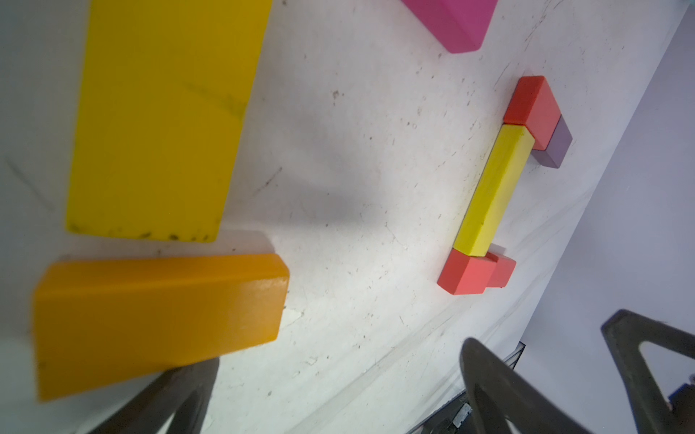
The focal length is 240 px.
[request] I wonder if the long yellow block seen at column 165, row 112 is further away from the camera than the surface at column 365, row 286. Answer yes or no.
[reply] No
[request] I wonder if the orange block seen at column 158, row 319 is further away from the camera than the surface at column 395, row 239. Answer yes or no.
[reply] No
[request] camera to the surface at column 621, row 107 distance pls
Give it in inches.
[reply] About 14.4 inches
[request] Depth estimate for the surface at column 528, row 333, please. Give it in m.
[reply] About 0.566 meters
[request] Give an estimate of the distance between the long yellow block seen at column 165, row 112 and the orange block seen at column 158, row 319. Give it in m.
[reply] About 0.051 meters
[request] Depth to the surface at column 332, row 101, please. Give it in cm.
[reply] About 9.1 centimeters
